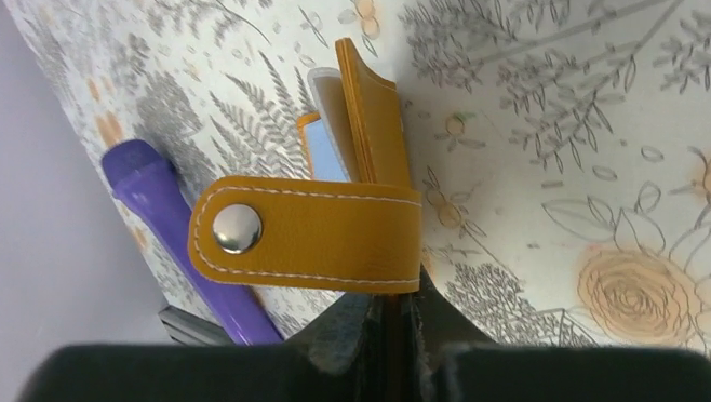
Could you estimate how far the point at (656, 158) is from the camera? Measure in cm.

about 12.9cm

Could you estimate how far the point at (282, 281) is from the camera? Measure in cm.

about 9.3cm

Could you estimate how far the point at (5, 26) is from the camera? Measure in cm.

about 61.4cm

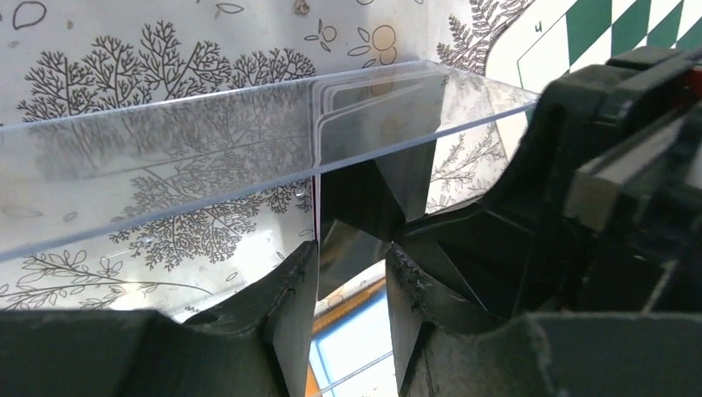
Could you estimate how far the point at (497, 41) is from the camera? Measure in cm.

about 17.9cm

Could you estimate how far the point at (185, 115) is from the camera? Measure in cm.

about 11.4cm

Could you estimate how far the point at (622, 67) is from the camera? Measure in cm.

about 8.6cm

